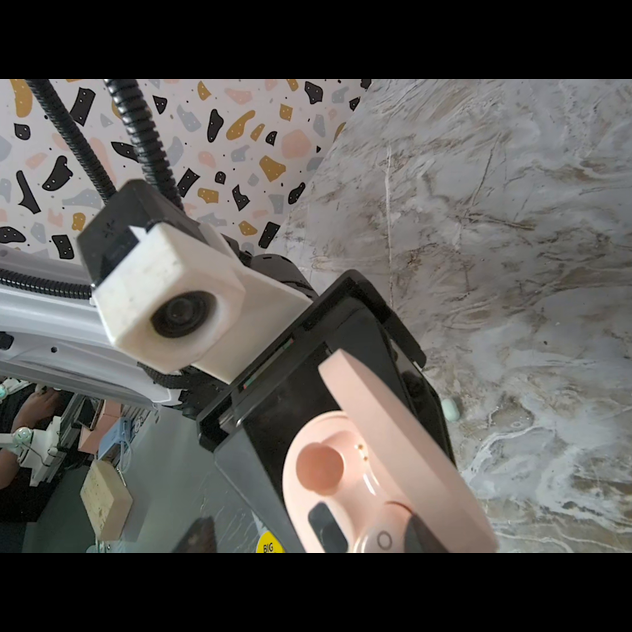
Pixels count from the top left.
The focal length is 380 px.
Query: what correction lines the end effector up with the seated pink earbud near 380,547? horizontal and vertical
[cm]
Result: right: 2.1 centimetres, down: 1.3 centimetres
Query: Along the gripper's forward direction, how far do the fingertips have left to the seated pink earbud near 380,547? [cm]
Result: 0.6 centimetres
